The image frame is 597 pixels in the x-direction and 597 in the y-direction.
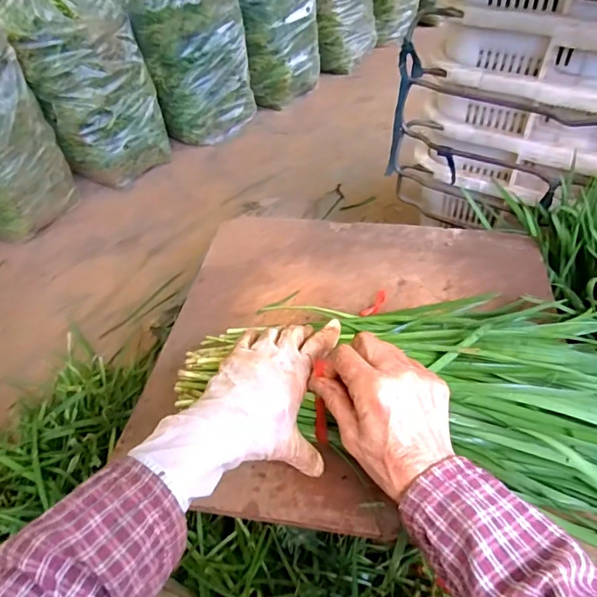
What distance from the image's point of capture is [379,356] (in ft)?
1.138

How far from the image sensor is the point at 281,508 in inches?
15.76

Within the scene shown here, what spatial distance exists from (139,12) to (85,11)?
0.509 feet

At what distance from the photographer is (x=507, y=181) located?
0.748m

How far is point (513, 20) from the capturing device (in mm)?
621

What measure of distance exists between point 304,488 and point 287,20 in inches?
61.74

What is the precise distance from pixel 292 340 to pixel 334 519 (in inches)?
6.04

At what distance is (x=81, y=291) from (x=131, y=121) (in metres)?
0.538

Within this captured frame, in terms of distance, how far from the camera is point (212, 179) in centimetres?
142.9

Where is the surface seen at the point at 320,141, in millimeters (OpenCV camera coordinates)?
(69, -491, 1536)

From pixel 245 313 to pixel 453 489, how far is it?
0.337 meters

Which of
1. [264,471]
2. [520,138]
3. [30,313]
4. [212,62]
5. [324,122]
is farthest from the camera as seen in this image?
[324,122]

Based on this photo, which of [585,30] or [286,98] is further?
[286,98]

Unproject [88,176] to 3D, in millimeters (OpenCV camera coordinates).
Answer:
(-601, -346, 1384)

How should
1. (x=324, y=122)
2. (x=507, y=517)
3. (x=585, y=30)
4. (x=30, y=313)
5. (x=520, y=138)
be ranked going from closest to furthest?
(x=507, y=517)
(x=585, y=30)
(x=520, y=138)
(x=30, y=313)
(x=324, y=122)

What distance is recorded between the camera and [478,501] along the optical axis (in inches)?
11.34

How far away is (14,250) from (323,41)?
4.243 feet

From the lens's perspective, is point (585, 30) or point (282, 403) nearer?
point (282, 403)

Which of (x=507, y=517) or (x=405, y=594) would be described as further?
(x=405, y=594)

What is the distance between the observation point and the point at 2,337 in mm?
1017

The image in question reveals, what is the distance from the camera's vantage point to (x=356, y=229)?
2.213 feet

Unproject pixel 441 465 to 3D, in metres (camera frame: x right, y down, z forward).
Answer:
(0.093, 0.109, 0.306)

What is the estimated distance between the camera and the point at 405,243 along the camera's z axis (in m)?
0.644
